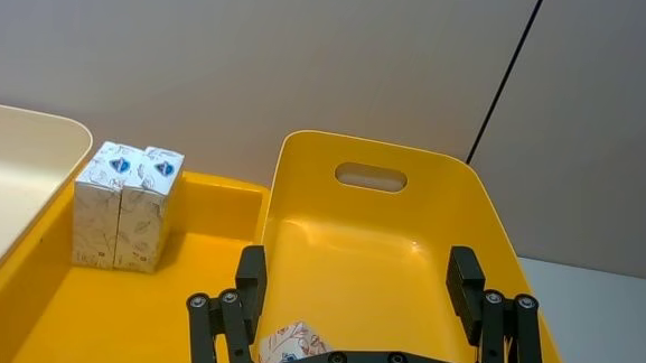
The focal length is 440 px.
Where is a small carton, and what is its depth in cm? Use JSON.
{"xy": [143, 227], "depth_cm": 37.2}
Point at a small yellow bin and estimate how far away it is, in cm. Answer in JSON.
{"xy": [357, 256], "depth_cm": 48.9}
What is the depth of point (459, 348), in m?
0.409
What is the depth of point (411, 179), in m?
0.485
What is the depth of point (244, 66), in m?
0.419
